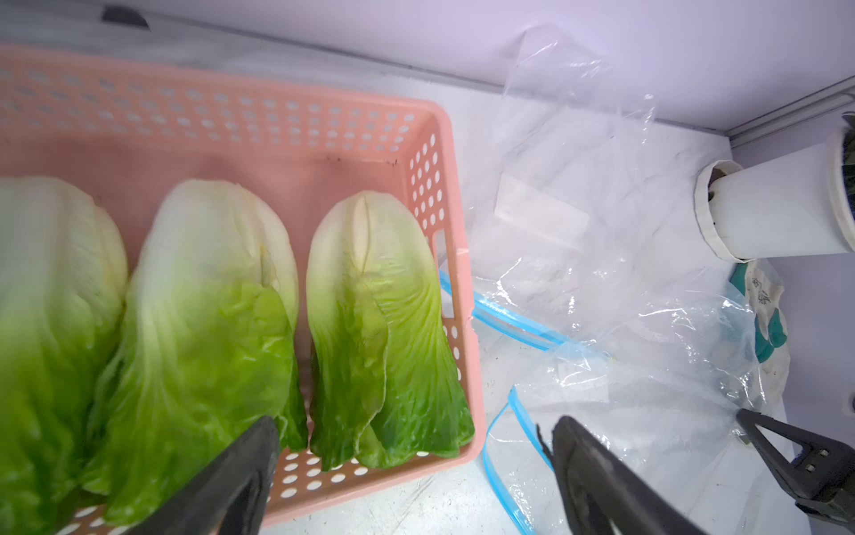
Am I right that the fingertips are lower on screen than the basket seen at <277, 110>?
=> Yes.
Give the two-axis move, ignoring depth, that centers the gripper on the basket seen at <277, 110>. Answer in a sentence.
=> Adjust 10.6 centimetres to the left and 8.3 centimetres up.
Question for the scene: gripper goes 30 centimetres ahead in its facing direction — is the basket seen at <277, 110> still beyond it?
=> no
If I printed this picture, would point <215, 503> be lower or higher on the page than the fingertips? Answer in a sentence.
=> In the picture, point <215, 503> appears lower than the fingertips.
